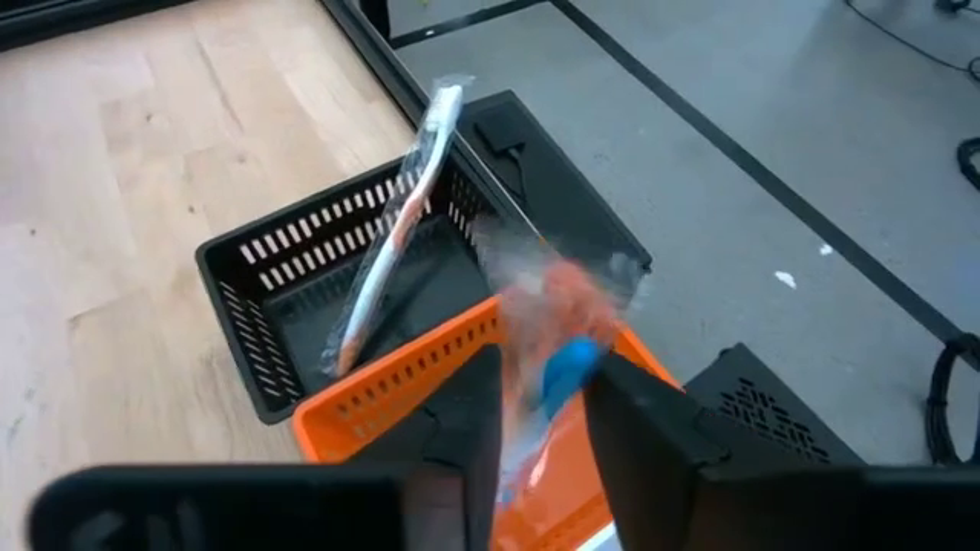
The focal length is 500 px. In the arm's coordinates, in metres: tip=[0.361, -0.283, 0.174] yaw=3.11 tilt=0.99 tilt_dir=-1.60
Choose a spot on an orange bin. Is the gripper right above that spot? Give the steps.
Orange bin: at (556, 513)
Going straight down, the gripper lands at: (511, 514)
Error right in the image ≈ 0.022 m
Error up in the image ≈ 0.000 m
Image right, in the arm's axes = (cos(yaw), sin(yaw)) = (cos(3.11), sin(3.11)) = (-1.000, 0.032)
Image up, in the arm's axes = (-sin(yaw), cos(yaw)) = (-0.032, -1.000)
Move = error right · image right + error up · image up = 0.022 · (-1.000, 0.032) + 0.000 · (-0.032, -1.000) = (-0.022, 0.001) m
New position = tip + move = (0.361, -0.283) + (-0.022, 0.001) = (0.339, -0.282) m
Distance to move = √((-0.022)² + 0.001²) = 0.022 m
Lined up (within 0.02 m)? 0.022 ≥ 0.02, so no
